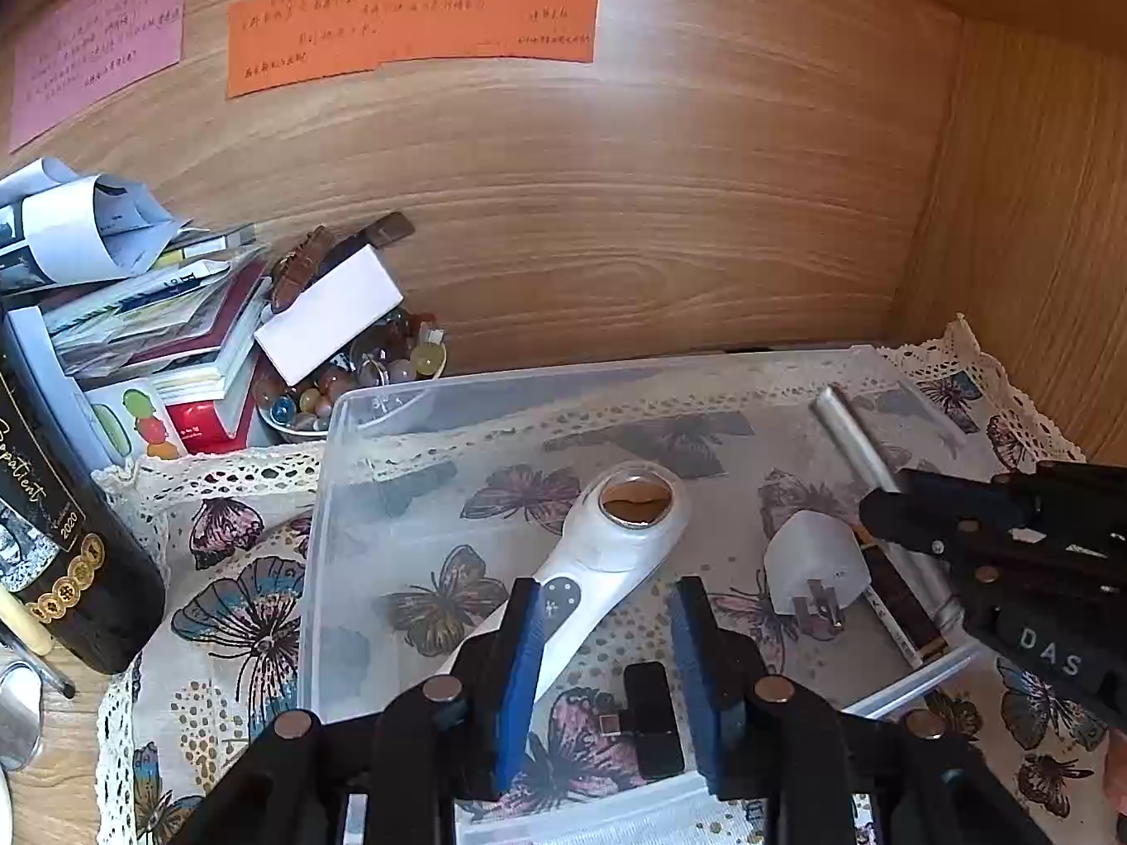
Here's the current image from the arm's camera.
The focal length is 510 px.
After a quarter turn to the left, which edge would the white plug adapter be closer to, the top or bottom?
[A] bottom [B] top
B

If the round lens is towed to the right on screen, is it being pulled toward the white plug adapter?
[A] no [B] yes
B

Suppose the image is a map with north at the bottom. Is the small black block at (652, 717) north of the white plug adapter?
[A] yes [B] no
A

